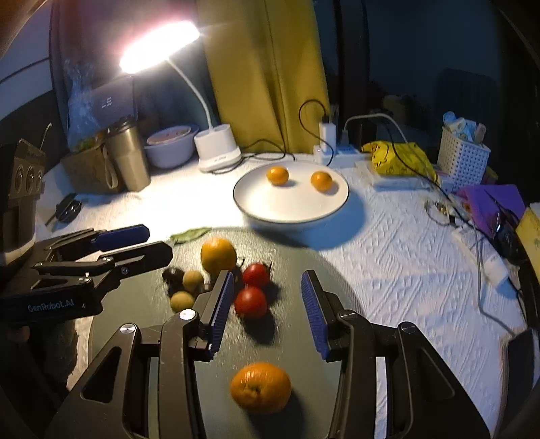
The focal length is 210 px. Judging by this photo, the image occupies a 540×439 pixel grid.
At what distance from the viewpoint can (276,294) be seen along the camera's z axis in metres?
0.20

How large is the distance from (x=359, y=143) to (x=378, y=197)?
0.14 metres

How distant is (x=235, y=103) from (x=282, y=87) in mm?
114

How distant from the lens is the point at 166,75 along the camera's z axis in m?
0.41

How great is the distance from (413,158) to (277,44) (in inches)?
13.42

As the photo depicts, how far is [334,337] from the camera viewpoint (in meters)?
0.07

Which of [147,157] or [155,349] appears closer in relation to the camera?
[155,349]

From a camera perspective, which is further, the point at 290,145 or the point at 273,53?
the point at 290,145

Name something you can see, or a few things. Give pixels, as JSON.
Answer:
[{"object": "dark tray", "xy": [297, 270]}]

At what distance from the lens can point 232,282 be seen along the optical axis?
11.8 cm

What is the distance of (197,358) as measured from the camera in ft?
0.20

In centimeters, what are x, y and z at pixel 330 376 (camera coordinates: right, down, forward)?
(5.2, 13.0, 13.2)

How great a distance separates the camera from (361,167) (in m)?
0.37

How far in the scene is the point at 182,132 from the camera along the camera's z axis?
494 millimetres

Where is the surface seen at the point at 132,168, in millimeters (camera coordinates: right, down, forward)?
(-293, -114, 369)

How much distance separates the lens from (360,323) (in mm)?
71

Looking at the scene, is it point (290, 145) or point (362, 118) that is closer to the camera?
point (362, 118)

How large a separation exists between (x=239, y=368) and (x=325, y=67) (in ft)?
1.80
